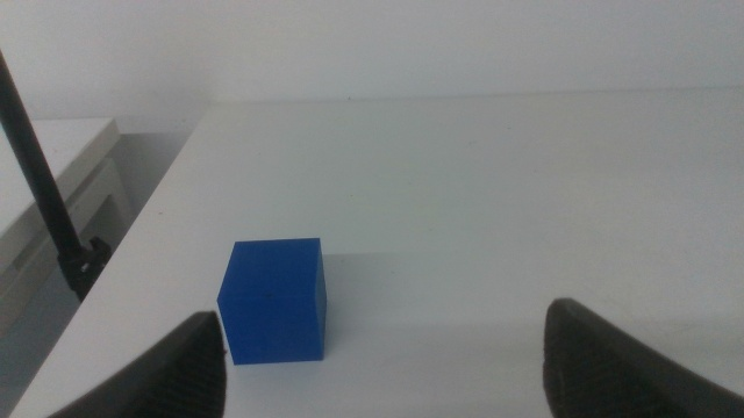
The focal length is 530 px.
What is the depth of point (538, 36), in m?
0.579
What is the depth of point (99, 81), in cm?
60.0
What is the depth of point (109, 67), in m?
0.592
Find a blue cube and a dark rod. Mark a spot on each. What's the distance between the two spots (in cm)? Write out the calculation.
Blue cube: pixel (274, 300), depth ≈ 26.8 cm
Dark rod: pixel (41, 186), depth ≈ 40.7 cm
Gap in the image plane ≈ 21.5 cm
Depth gap = 40.7 − 26.8 = 13.9 cm
Straight-line distance = √(gap in the image plane² + depth gap²) = √(21.5² + 13.9²) = 25.6 cm
